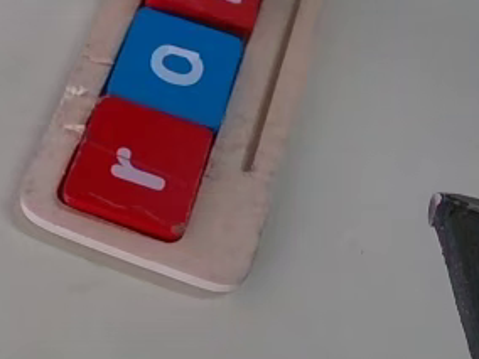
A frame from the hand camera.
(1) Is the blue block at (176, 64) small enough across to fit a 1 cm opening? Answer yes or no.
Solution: No
